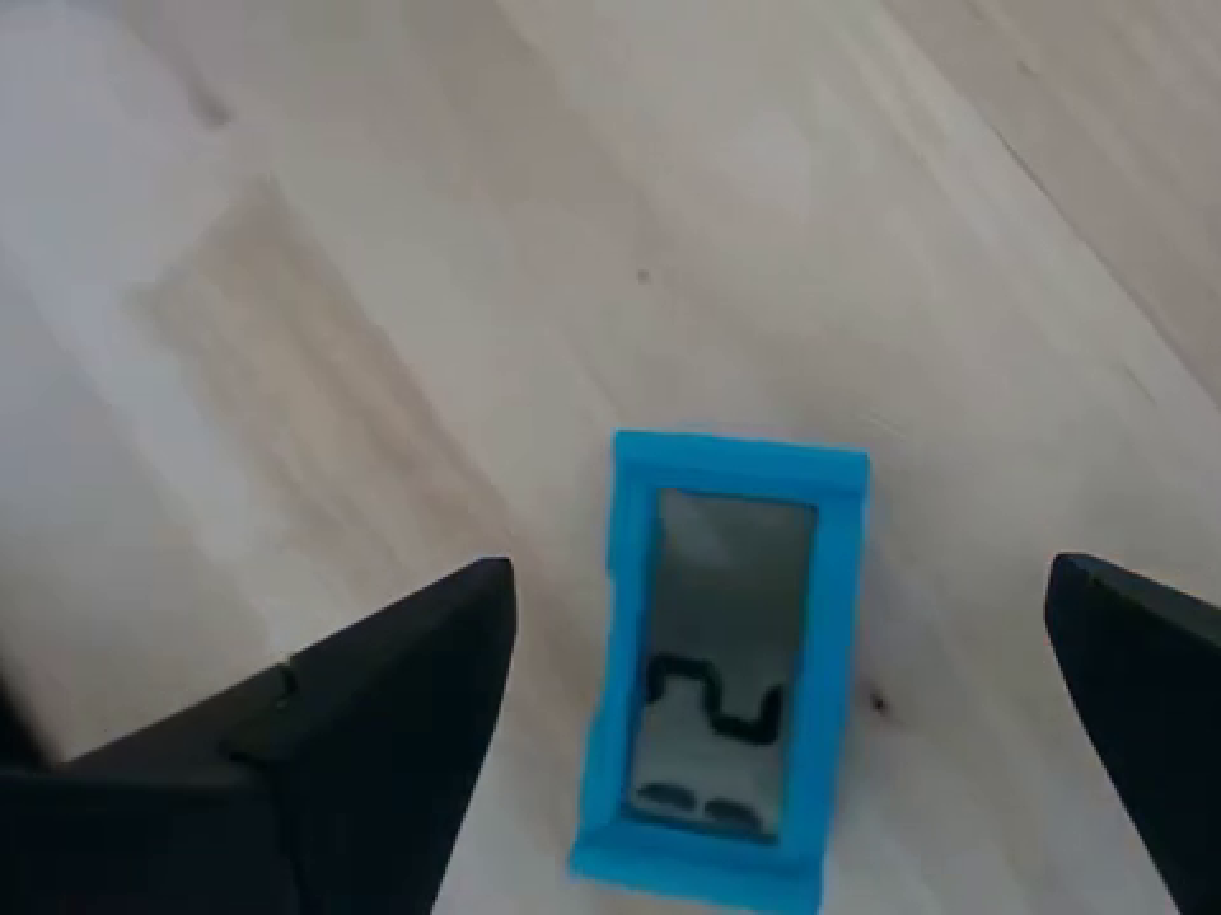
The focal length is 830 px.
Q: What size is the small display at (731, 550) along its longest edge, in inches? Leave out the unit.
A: 1.8
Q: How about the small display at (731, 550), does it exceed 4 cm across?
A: No
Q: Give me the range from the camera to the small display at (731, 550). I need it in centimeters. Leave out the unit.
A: 11.7
